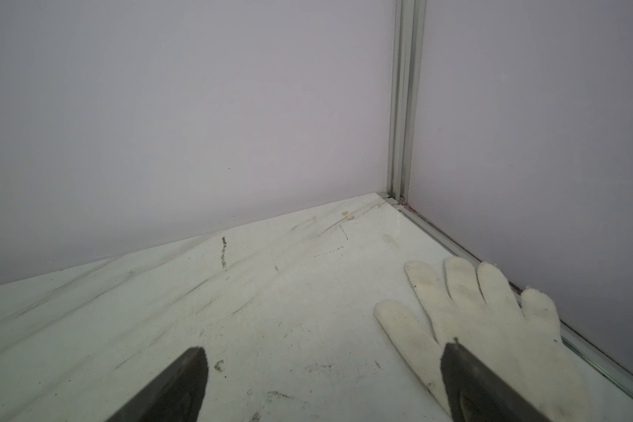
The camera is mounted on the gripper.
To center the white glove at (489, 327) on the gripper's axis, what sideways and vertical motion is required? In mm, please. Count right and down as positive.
152, 97
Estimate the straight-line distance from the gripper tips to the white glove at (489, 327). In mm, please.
204
